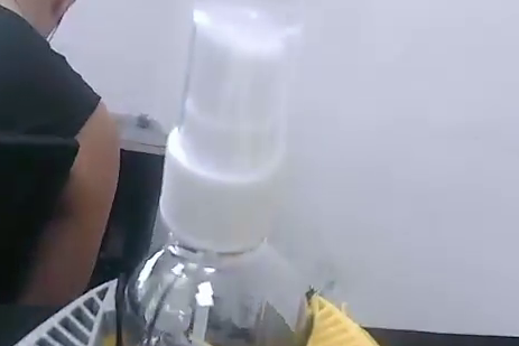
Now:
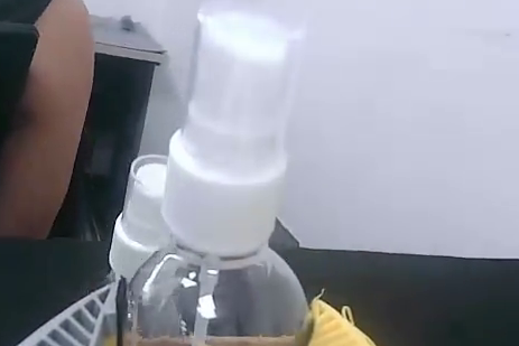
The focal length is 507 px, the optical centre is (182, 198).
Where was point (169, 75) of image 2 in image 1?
hidden
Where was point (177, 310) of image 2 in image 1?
moved
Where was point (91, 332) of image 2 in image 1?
on the gripper
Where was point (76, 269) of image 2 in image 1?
hidden
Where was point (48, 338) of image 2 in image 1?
on the gripper
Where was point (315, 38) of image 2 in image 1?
[311, 139]
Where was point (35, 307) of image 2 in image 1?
out of view
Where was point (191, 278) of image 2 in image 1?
moved
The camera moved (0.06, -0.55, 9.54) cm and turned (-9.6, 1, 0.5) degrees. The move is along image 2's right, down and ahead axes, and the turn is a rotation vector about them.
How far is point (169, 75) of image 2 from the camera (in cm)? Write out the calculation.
Match in image 1: hidden, so can't triangulate
Depth by eye: about 156.4 cm
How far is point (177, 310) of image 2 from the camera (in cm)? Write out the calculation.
Match in image 1: it moved, so can't triangulate
Depth by eye: about 10.6 cm
